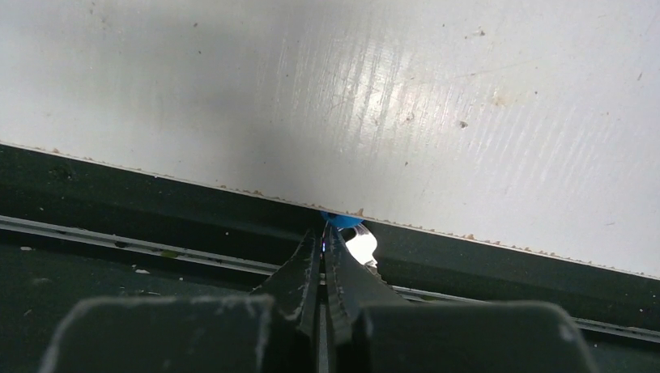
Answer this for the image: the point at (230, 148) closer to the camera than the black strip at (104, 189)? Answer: yep
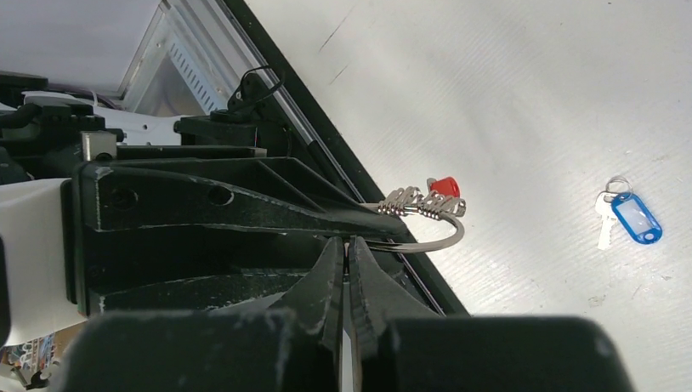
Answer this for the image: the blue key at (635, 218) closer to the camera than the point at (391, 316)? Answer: nope
